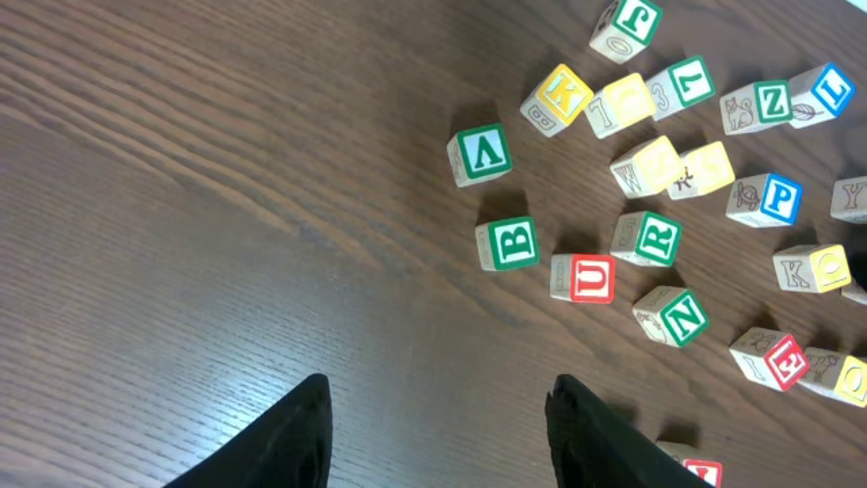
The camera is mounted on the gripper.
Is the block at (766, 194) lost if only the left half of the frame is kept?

yes

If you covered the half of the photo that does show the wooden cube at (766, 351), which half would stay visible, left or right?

left

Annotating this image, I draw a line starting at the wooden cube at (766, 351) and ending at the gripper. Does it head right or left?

left

